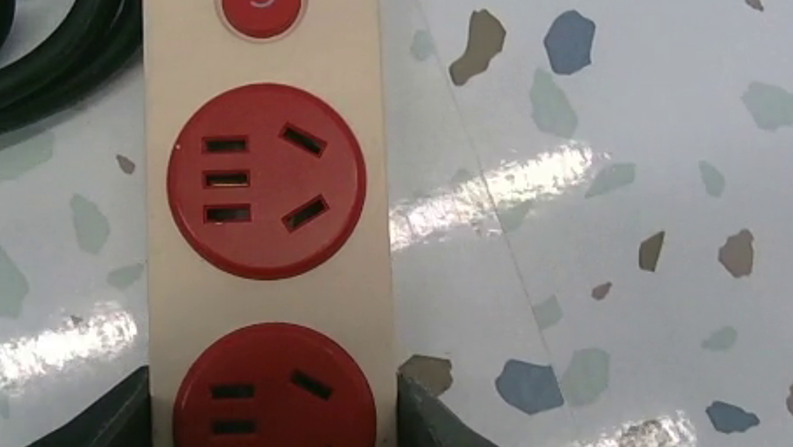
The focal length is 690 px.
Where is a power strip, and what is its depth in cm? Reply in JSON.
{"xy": [272, 307], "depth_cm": 12.5}
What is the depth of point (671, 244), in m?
0.16
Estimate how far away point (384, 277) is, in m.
0.13
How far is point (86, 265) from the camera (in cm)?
15.6
